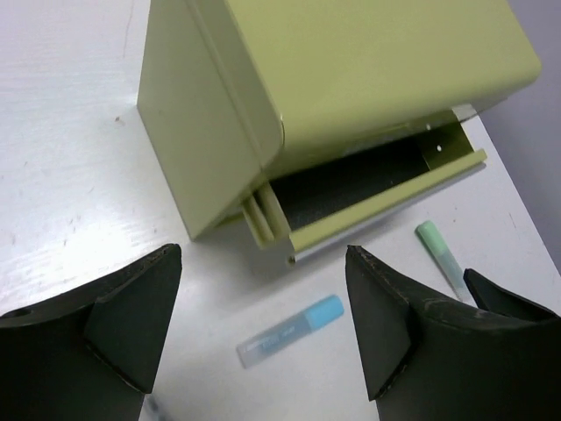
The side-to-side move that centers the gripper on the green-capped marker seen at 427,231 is 0.206 metres right.
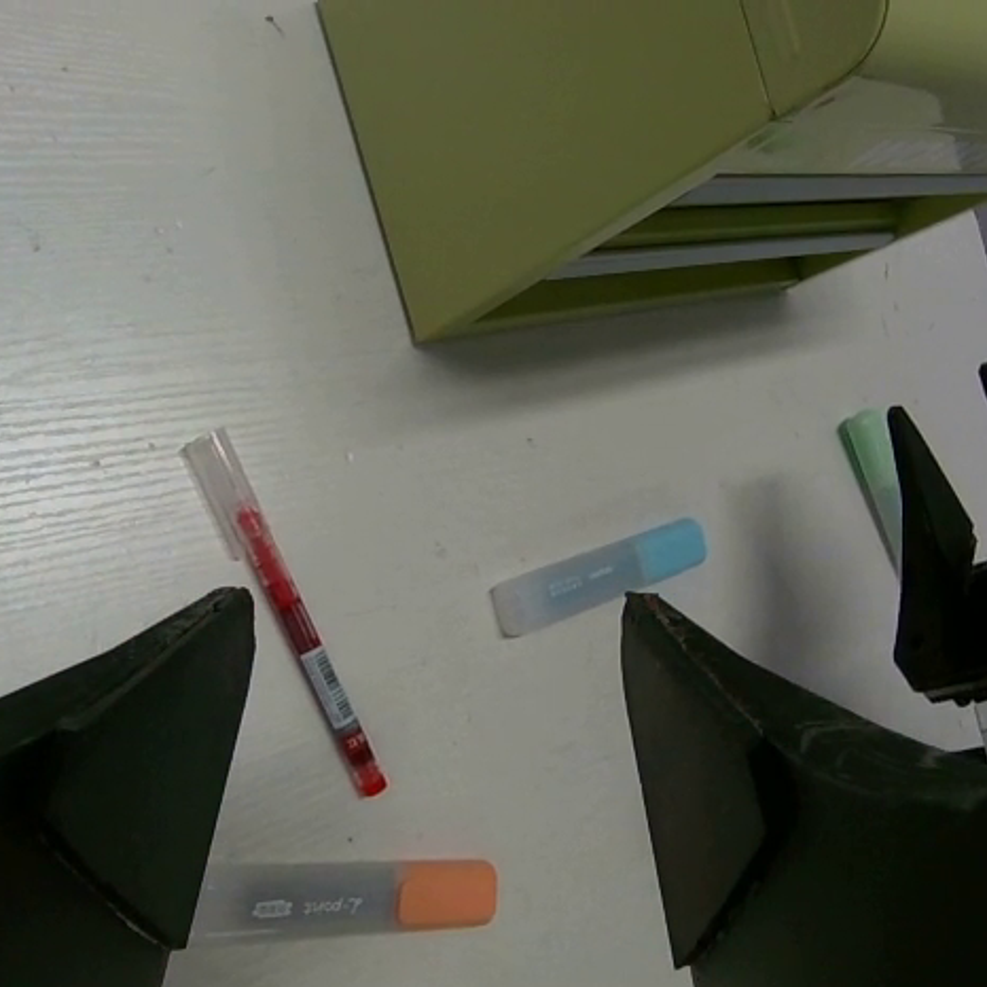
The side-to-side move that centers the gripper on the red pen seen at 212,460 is 0.082 metres left.
